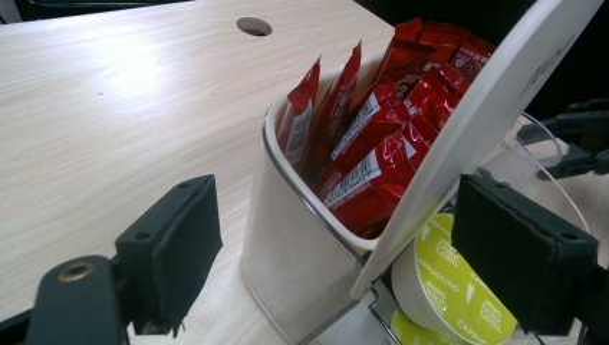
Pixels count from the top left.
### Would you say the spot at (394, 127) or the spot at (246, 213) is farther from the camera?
spot at (246, 213)

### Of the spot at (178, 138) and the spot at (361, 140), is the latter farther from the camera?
no

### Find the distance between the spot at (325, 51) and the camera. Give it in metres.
0.441

